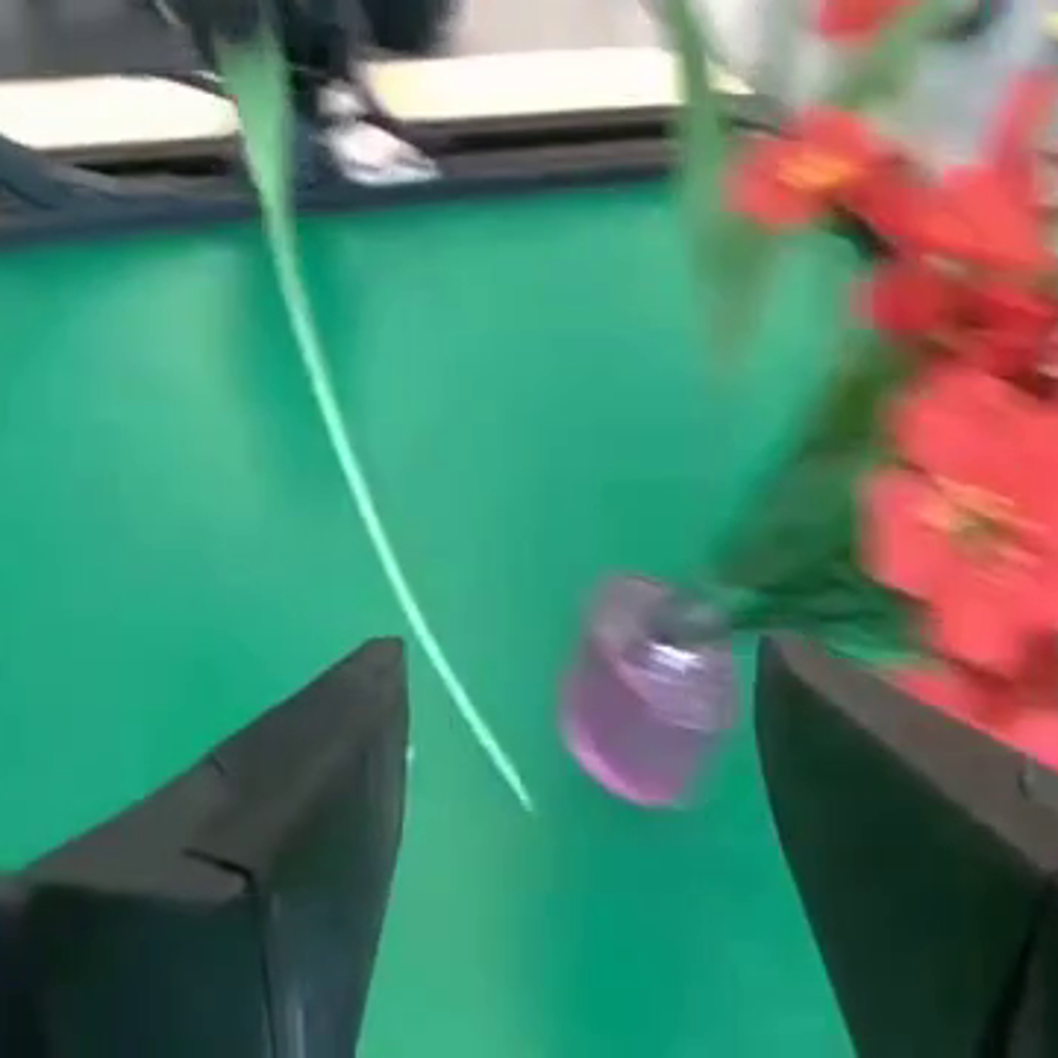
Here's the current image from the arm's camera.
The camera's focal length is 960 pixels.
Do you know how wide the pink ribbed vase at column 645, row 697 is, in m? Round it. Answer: Approximately 0.07 meters.
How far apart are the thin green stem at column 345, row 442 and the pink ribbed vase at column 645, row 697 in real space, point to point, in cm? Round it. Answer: I'd say 22 centimeters.
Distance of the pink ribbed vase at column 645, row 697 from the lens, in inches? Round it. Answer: Its depth is about 13 inches.
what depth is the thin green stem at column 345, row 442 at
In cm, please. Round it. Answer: Looks like 48 centimeters.
